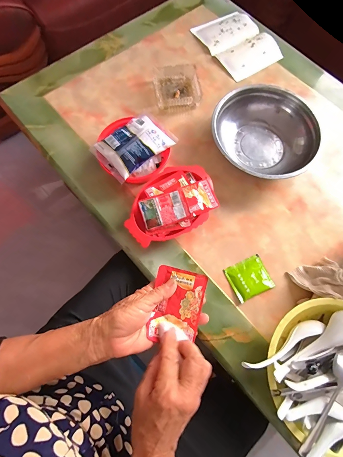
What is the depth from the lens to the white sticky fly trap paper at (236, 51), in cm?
77.5
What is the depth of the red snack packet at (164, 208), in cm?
54.0
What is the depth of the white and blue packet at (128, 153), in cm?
58.3
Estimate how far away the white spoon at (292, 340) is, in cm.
45.9
